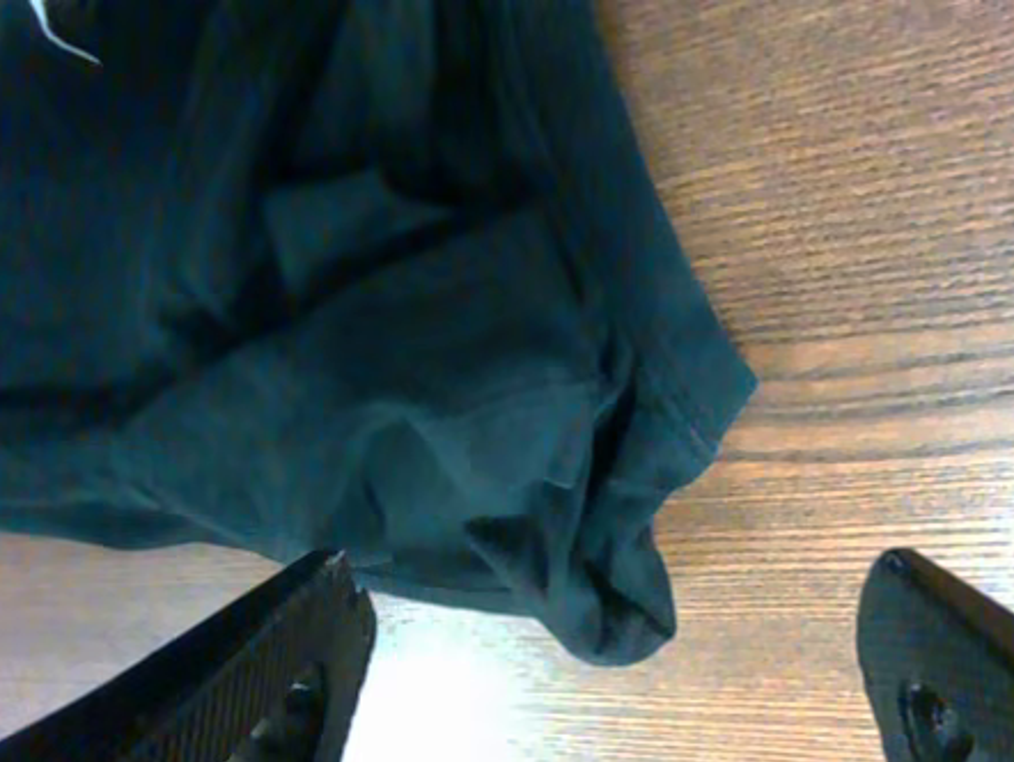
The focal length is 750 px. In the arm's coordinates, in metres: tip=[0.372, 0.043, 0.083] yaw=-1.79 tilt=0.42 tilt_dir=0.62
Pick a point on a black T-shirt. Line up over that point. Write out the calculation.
Black T-shirt: at (299, 317)
Spot straight below the gripper: (735, 496)
Error right in the image ≈ -0.119 m
Error up in the image ≈ 0.042 m
Image right, in the arm's axes = (cos(yaw), sin(yaw)) = (cos(-1.79), sin(-1.79)) = (-0.217, -0.976)
Image up, in the arm's axes = (-sin(yaw), cos(yaw)) = (0.976, -0.217)
Move = error right · image right + error up · image up = -0.119 · (-0.217, -0.976) + 0.042 · (0.976, -0.217) = (0.067, 0.107) m
Target = tip + move = (0.372, 0.043) + (0.067, 0.107) = (0.439, 0.150) m
Length of the move = √(0.067² + 0.107²) = 0.126 m
Lined up before the move (within 0.02 m)? 0.126 ≥ 0.02, so no
